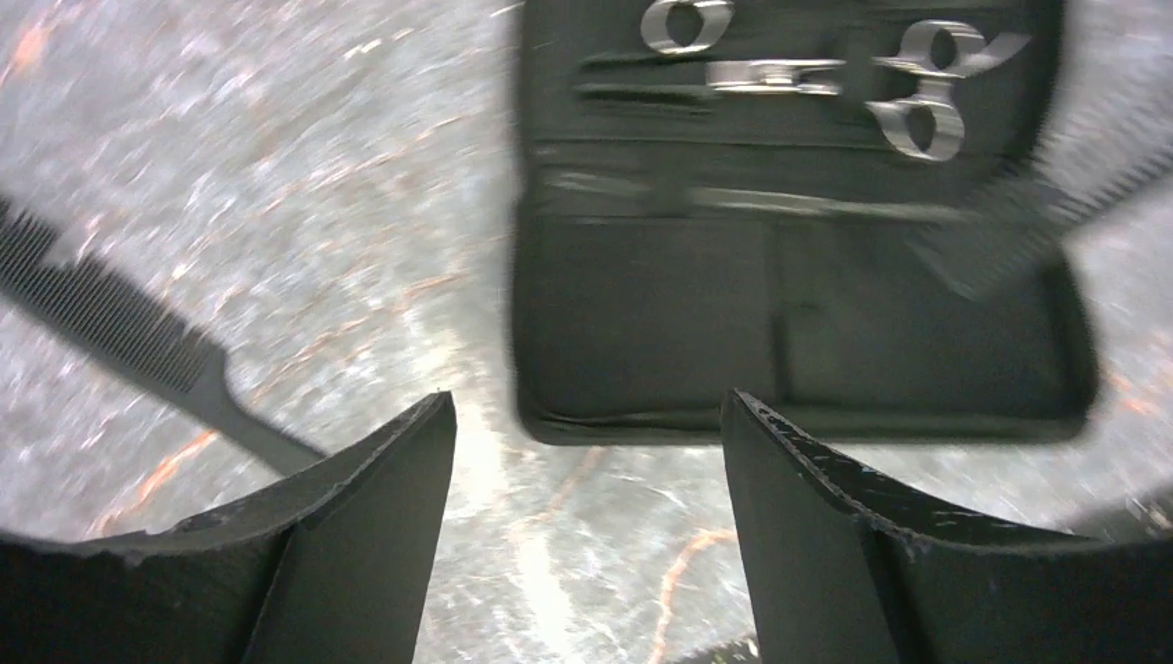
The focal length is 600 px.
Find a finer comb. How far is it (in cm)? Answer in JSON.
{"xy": [75, 296], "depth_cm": 24.3}
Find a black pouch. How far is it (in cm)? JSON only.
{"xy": [718, 270], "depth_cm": 23.7}
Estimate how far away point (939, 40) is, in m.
0.240
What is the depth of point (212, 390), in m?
0.247
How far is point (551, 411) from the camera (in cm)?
21.0
